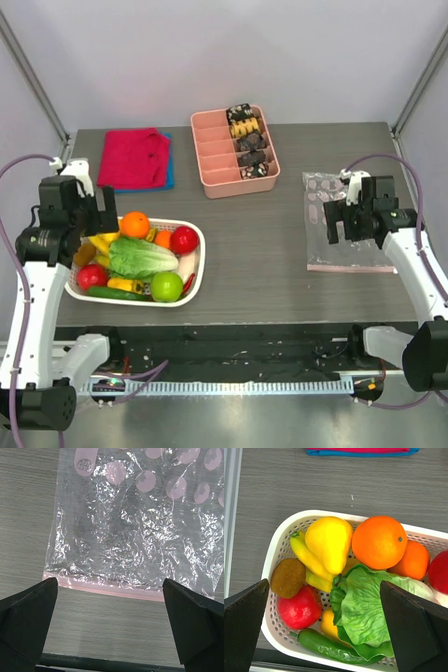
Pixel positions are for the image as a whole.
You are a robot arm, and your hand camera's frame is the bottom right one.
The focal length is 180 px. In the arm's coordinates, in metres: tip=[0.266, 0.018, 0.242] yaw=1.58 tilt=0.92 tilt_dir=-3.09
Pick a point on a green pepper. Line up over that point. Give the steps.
Green pepper: pixel (330, 647)
Going straight down, the gripper lands at: (331, 576)
Gap right in the picture ~ -0.003 m
Gap up in the picture ~ -0.112 m
Picture right, in the arm's axes = (cos(yaw), sin(yaw)) = (cos(1.58), sin(1.58)) = (-0.009, 1.000)
Picture up, in the arm's axes = (-sin(yaw), cos(yaw)) = (-1.000, -0.009)
Move = gap right * picture right + gap up * picture up = -0.003 * (-0.009, 1.000) + (-0.112) * (-1.000, -0.009) = (0.112, -0.002) m
New position = tip + move = (0.266, 0.018) + (0.112, -0.002) = (0.378, 0.016) m
Length of the move = sqrt(0.112**2 + (-0.002)**2) = 0.112 m
Already lined up (within 0.02 m)? 0.112 >= 0.02, so no
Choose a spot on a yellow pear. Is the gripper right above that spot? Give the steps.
Yellow pear: pixel (329, 541)
Going straight down, the gripper lands at: (331, 576)
Gap right in the picture ~ -0.003 m
Gap up in the picture ~ 0.049 m
Picture right, in the arm's axes = (cos(yaw), sin(yaw)) = (cos(1.58), sin(1.58)) = (-0.009, 1.000)
Picture up, in the arm's axes = (-sin(yaw), cos(yaw)) = (-1.000, -0.009)
Move = gap right * picture right + gap up * picture up = -0.003 * (-0.009, 1.000) + 0.049 * (-1.000, -0.009) = (-0.049, -0.003) m
New position = tip + move = (0.266, 0.018) + (-0.049, -0.003) = (0.217, 0.015) m
Length of the move = sqrt((-0.049)**2 + (-0.003)**2) = 0.049 m
Lined up (within 0.02 m)? 0.049 >= 0.02, so no
